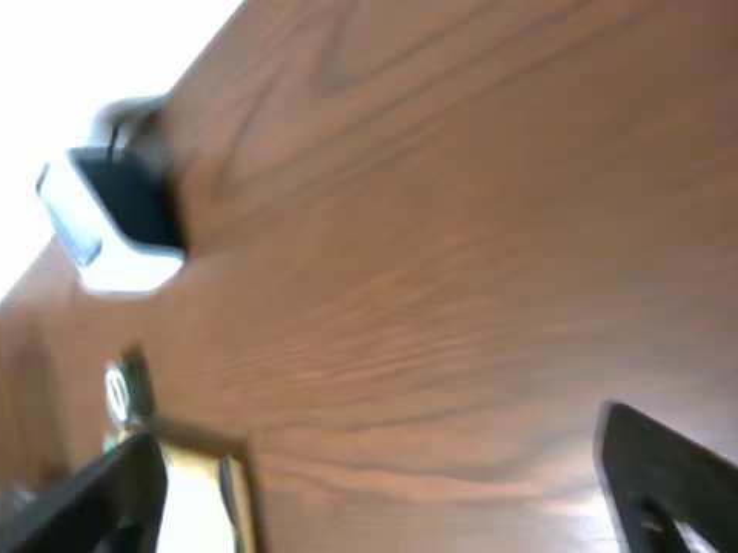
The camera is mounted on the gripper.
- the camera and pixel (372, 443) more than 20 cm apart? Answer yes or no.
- yes
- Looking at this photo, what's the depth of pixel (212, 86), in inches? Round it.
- ~15 in
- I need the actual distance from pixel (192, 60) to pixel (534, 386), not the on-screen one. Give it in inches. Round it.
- ~13 in
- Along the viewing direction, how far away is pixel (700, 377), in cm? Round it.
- ~19 cm
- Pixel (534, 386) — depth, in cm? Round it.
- ~23 cm
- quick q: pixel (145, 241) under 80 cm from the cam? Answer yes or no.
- yes
